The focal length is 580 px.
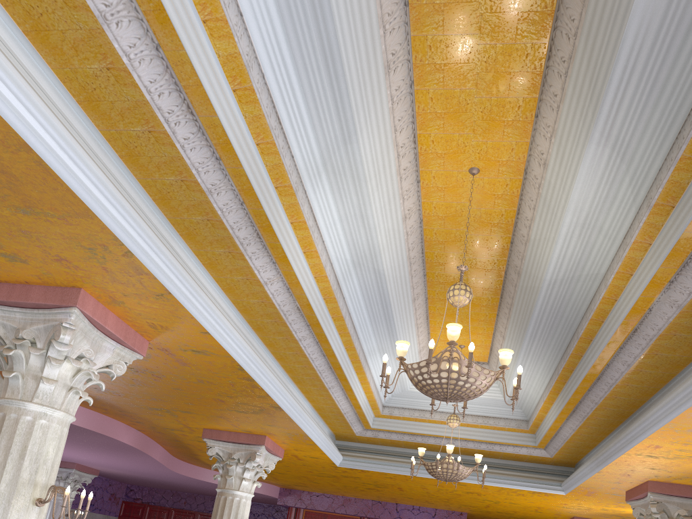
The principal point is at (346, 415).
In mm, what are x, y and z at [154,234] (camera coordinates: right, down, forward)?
(-1241, -1167, 3748)

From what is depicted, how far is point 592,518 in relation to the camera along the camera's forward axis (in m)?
12.2

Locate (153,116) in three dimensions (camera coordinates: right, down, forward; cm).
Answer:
(-109, -168, 326)

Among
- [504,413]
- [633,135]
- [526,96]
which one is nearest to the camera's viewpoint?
[633,135]

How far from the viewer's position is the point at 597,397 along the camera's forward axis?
6677 mm

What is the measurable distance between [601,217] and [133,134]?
3418mm

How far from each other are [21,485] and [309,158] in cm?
328

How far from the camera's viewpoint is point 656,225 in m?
3.97

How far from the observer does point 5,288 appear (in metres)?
4.51

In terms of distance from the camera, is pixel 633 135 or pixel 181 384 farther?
pixel 181 384

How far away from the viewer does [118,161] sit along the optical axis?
12.2 feet

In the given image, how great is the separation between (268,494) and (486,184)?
37.3 feet

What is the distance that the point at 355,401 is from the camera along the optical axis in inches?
341

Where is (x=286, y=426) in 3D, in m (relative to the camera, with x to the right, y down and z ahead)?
(-0.82, 0.16, 8.04)

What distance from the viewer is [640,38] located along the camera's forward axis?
10.1 ft

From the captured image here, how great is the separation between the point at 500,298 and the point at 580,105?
3409 millimetres

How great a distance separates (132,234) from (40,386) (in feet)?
5.52

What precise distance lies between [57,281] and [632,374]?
5274 mm

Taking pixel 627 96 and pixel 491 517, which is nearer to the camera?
pixel 627 96

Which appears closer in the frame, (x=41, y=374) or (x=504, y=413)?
(x=41, y=374)

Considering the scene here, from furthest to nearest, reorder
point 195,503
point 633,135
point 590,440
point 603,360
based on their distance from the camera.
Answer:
point 195,503 → point 590,440 → point 603,360 → point 633,135

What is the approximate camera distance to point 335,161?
4366 millimetres

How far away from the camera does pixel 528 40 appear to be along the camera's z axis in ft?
12.2
